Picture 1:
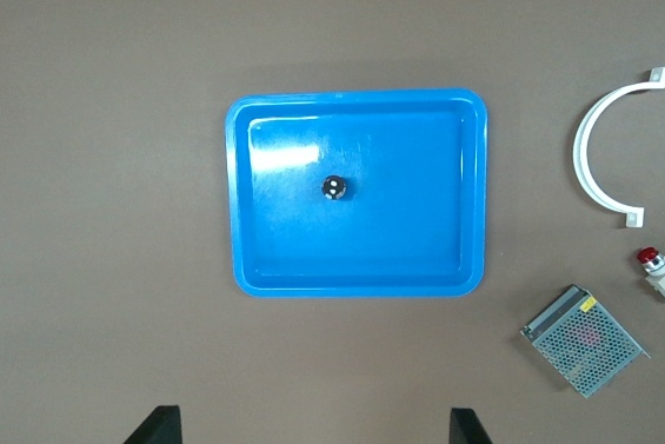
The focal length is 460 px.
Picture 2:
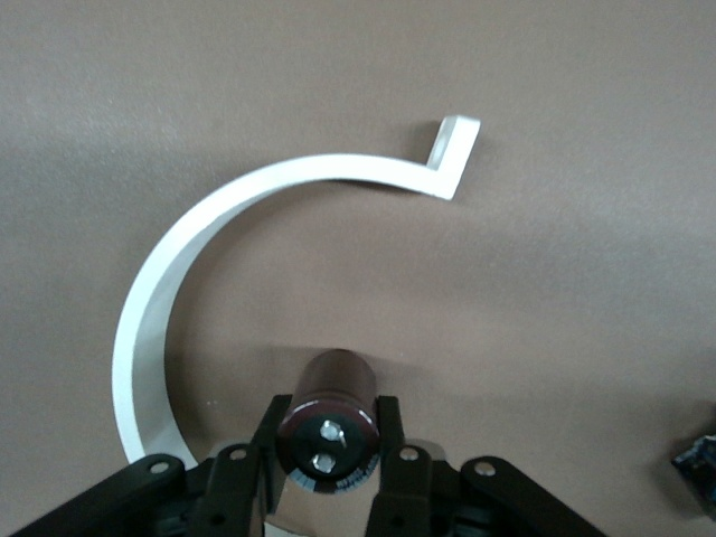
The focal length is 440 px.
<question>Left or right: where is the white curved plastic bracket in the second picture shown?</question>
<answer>Left</answer>
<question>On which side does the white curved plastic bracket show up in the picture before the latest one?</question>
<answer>Right</answer>
